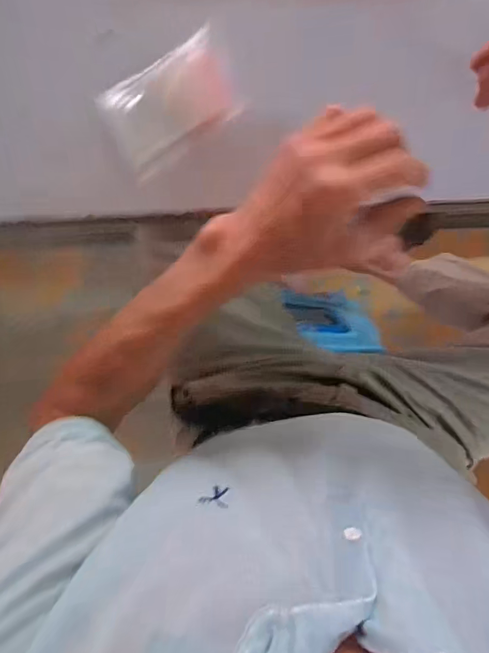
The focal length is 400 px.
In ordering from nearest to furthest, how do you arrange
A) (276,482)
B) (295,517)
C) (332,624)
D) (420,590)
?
1. (332,624)
2. (420,590)
3. (295,517)
4. (276,482)

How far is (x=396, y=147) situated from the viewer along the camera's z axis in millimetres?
240

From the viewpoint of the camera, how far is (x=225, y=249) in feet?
0.95

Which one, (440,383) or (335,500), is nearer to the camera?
(335,500)

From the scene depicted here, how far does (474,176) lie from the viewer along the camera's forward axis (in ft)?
1.32

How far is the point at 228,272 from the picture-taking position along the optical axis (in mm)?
290

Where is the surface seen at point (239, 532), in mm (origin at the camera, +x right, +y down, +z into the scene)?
(-3, 134, 260)

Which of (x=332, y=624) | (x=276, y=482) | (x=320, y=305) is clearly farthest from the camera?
(x=320, y=305)

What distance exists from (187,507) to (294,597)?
9.0 cm

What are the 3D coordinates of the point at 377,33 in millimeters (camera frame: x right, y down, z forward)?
(119, -262, 359)

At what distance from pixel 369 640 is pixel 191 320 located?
0.758 feet

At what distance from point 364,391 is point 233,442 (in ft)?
0.61

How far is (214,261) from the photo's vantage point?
295mm

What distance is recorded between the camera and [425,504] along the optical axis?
0.29 meters

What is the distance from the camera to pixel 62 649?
0.19 meters

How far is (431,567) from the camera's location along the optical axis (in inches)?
9.70

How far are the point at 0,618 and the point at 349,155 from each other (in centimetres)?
31.1

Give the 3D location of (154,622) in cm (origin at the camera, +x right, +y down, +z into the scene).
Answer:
(-4.6, 15.1, 20.4)

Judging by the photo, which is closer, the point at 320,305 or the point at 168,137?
the point at 168,137

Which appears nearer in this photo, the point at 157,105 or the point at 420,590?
the point at 420,590

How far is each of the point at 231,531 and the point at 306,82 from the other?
38.6 centimetres

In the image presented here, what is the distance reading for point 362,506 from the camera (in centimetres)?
28.1

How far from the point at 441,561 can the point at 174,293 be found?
0.837 feet
